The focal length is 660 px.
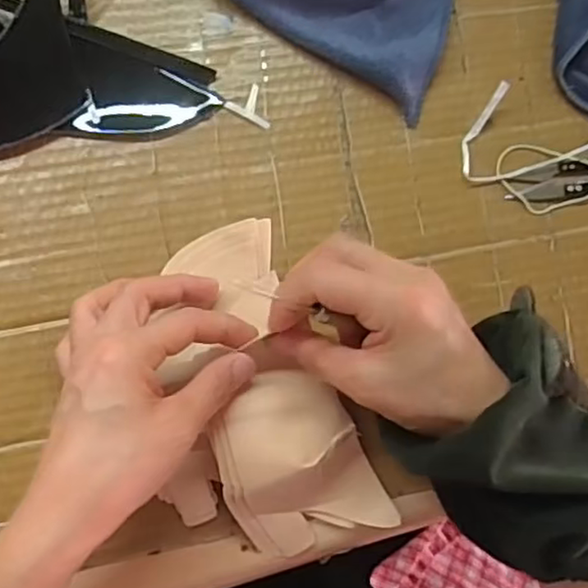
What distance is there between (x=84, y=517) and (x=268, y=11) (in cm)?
29.7

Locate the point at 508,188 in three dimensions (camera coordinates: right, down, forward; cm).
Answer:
(13.5, -6.6, 41.4)

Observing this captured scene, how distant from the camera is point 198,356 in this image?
356mm

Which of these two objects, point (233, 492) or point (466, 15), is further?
point (466, 15)

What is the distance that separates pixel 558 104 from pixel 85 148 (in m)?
0.297

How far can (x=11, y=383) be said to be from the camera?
358 millimetres

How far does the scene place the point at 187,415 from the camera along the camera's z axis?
0.300 metres

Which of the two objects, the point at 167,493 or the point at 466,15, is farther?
the point at 466,15

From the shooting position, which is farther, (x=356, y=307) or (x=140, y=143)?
(x=140, y=143)

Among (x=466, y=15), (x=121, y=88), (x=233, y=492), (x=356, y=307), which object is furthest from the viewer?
(x=466, y=15)

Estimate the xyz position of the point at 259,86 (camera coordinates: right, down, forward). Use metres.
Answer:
(-0.021, -0.125, 0.399)

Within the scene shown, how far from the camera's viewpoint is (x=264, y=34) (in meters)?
0.404

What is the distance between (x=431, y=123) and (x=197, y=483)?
0.258m

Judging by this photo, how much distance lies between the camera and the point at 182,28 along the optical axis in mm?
397

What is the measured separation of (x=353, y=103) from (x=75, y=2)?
17.0 cm

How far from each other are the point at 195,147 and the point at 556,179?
226 millimetres

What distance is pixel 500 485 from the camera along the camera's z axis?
287 mm

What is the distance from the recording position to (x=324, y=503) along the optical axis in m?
0.365

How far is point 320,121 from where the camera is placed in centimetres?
40.2

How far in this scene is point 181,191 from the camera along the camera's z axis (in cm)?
38.5

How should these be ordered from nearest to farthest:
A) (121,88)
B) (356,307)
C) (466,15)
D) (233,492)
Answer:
(356,307) < (233,492) < (121,88) < (466,15)

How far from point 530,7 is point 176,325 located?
313 mm

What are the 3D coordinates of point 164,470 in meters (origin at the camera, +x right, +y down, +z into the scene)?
(-0.058, 0.080, 0.293)
